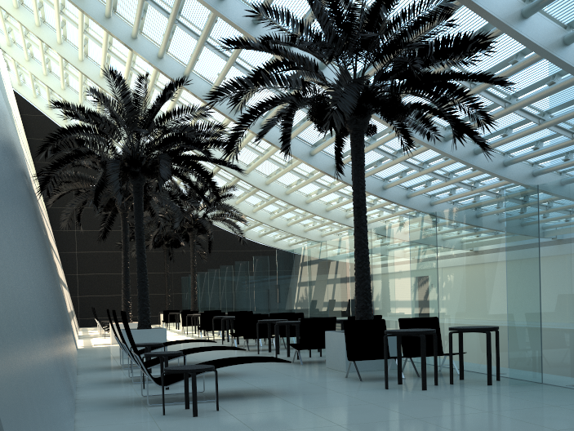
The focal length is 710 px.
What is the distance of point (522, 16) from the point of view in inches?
516

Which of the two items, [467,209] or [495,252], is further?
[467,209]

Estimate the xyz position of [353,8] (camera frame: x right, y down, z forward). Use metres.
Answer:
(1.04, -3.17, 11.60)

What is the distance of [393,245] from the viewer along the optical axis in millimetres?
13843

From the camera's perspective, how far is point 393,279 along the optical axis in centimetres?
1376

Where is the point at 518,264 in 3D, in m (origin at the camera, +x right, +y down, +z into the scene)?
(3.05, 0.65, 9.27)

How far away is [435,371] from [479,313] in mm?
1747

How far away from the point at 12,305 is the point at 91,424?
132 inches

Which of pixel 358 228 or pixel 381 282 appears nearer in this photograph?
pixel 358 228

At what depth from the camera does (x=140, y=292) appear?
16.8m

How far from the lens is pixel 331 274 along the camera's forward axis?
56.6 ft

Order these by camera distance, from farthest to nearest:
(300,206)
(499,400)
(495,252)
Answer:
(300,206) > (495,252) > (499,400)

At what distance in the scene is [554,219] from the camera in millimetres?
9108

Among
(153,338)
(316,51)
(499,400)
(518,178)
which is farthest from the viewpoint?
(518,178)

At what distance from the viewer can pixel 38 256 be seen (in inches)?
410

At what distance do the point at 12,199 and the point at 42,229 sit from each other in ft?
35.0

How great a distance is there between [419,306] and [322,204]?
19291mm

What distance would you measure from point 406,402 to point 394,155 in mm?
14915

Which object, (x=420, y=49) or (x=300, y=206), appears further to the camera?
(x=300, y=206)

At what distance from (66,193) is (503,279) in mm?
16036

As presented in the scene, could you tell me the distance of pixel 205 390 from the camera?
9699 mm

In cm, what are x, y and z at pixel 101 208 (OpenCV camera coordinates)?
(-521, -16, 2046)

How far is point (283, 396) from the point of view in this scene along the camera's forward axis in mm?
8841
